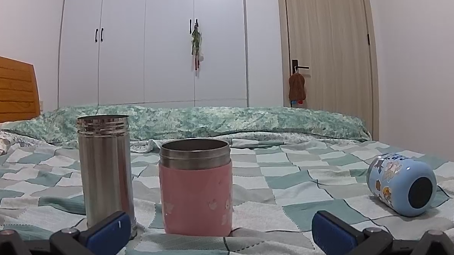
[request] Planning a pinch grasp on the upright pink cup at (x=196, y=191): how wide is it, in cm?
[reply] 7.8
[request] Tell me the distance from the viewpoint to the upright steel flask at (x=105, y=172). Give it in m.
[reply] 0.282
